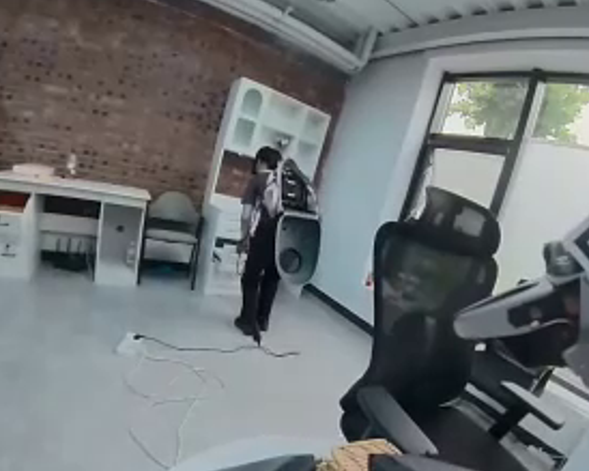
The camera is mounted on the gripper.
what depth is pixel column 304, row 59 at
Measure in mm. 3364
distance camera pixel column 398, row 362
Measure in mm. 886
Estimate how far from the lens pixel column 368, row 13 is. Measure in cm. 286.8
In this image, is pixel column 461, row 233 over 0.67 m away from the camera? Yes
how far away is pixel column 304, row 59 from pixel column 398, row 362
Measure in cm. 337.0
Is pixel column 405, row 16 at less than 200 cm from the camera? No
